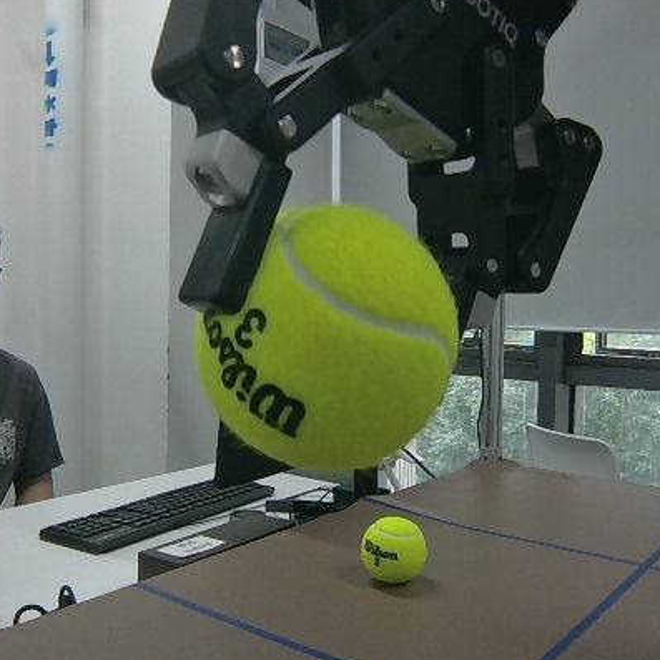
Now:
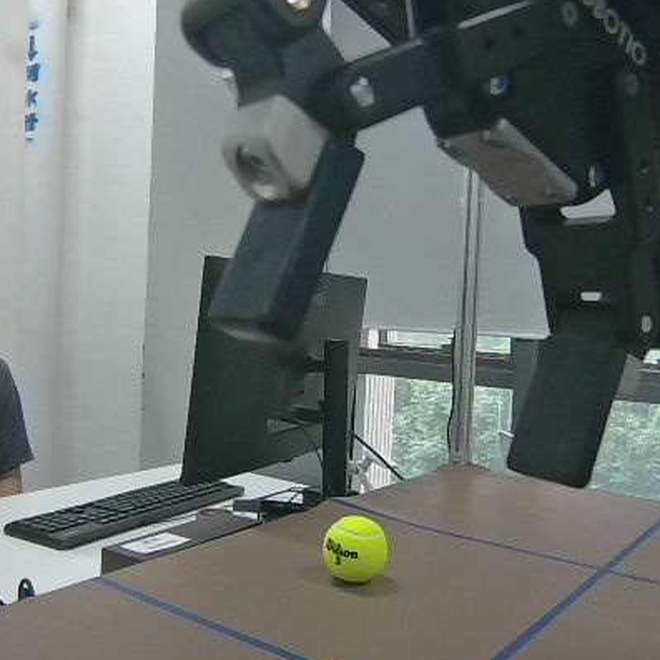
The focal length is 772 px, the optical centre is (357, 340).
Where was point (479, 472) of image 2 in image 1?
[511, 468]
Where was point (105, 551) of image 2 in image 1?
[142, 555]
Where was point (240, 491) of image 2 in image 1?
[270, 491]
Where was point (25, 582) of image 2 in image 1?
[66, 589]
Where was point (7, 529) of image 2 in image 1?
[42, 534]
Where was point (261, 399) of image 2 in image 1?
hidden
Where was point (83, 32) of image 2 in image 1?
[100, 36]
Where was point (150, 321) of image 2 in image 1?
[174, 323]
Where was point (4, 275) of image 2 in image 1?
[28, 280]
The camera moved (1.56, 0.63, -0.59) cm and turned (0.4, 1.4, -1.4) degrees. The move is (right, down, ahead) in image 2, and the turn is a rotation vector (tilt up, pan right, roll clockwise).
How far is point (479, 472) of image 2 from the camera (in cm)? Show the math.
Same point in image 1: (511, 468)
Lens distortion: small
Corrected for the turn = (511, 468) rotated by (-0.4, -1.4, 1.4) degrees = (488, 476)
Disparity in x = 488 - 479 = 9 px, too small to triangulate
Depth ≈ 135.6 cm
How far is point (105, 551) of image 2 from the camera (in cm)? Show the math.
Same point in image 1: (142, 555)
Lens distortion: small
Corrected for the turn = (142, 555) rotated by (-0.4, -1.4, 1.4) degrees = (116, 557)
Disparity in x = 116 - 105 = 11 px
Pixels from centre = 116 - 357 = -241 px
Depth = (focal length * move right - pixels from centre * move ahead) / disparity = (772 * 1.56 - (-241) * (-0.59)) / 11 = (1204.32 - 142.19) / 11 = 1062.13 / 11 = 96.6 cm
